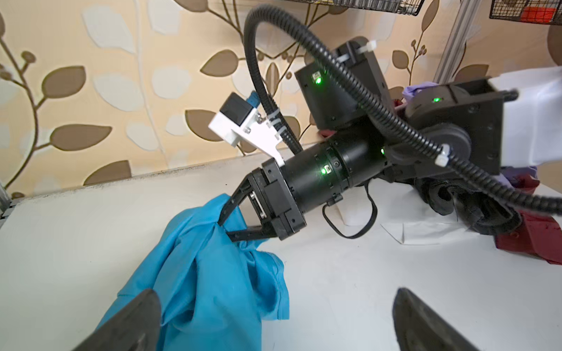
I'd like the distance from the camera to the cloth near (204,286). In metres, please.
The camera is 0.204m from the cloth near (204,286).

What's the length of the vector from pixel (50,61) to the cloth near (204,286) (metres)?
I get 0.474m.

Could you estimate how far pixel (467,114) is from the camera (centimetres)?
17.5cm from the camera.

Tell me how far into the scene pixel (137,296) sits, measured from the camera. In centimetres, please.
The depth is 8.5cm.

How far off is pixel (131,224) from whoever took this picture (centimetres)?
Maybe 42.5cm.

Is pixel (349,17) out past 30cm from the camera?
Yes

